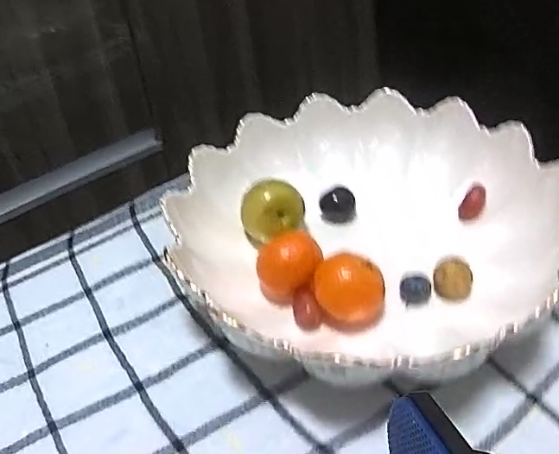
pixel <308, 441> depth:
0.278 meters
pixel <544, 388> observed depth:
0.284 meters
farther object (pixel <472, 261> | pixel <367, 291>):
pixel <472, 261>
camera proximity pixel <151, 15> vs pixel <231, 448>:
pixel <231, 448>
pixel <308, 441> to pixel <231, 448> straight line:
0.043 meters
